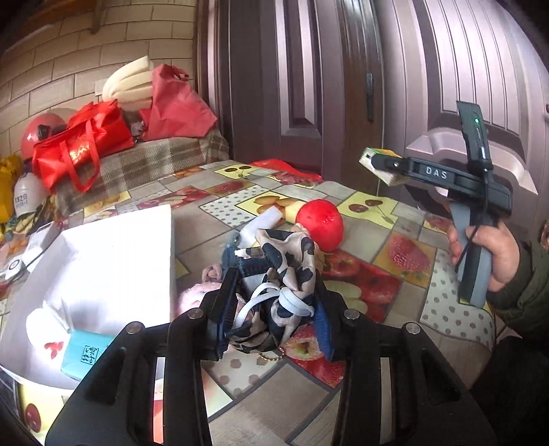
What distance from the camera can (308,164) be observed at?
84.6cm

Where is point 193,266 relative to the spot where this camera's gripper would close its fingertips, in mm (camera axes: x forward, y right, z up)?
(123, -100, -19)

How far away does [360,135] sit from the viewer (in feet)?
1.697

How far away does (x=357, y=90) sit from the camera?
46.2 centimetres

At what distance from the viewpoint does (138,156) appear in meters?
0.620

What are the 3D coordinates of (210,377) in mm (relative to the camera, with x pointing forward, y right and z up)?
(128, -48, -119)

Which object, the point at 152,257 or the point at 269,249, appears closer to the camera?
the point at 269,249

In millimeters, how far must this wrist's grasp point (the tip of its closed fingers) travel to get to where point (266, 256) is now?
25

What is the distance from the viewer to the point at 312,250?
0.106 meters

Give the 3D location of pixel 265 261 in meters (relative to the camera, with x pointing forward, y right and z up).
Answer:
(0.111, -0.004, -0.020)

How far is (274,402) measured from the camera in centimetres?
11.2

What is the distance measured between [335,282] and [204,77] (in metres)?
1.031

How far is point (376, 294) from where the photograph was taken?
0.658 ft

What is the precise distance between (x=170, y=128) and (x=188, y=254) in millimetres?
613

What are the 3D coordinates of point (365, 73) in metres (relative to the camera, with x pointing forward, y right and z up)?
(0.422, 0.255, 0.409)

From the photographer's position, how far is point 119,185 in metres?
0.603

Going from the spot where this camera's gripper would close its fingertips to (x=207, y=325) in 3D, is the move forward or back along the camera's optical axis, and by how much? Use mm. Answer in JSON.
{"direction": "back", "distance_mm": 57}

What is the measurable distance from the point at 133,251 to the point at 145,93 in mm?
714

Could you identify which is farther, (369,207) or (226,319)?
(369,207)

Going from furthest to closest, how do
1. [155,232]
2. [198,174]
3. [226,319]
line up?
[198,174]
[155,232]
[226,319]

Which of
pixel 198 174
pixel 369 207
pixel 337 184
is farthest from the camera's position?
pixel 198 174

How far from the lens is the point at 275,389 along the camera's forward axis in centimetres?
12.2

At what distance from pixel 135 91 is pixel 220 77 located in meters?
0.384

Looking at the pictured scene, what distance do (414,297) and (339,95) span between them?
2.217 ft

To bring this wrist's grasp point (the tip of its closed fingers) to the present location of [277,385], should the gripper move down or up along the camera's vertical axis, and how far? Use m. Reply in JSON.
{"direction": "down", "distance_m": 0.086}

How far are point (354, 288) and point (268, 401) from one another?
0.148 metres

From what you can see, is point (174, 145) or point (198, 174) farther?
point (174, 145)
